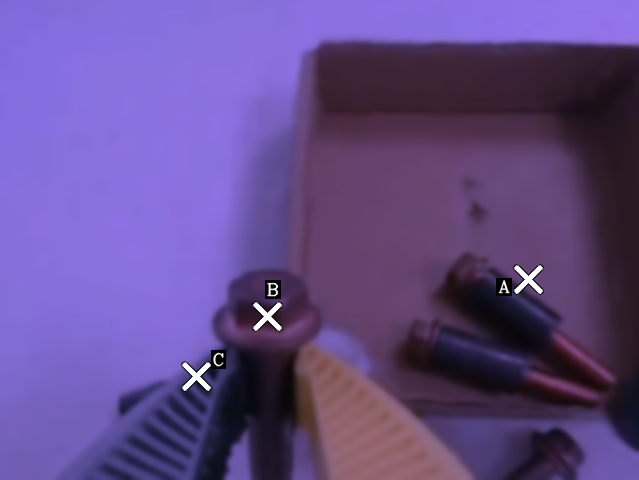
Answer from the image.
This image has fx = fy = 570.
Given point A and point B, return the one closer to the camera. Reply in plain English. The nearer one is point B.
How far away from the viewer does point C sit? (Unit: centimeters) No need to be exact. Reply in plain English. Looks like 11 centimeters.
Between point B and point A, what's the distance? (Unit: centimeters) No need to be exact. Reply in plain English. Straight line: 17 centimeters.
